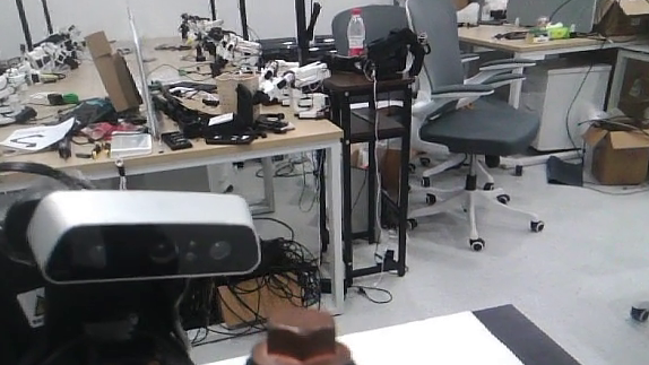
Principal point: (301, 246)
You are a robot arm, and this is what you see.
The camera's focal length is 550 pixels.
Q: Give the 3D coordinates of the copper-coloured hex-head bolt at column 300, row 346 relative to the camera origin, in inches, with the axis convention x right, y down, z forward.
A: (0.0, 0.8, 4.1)
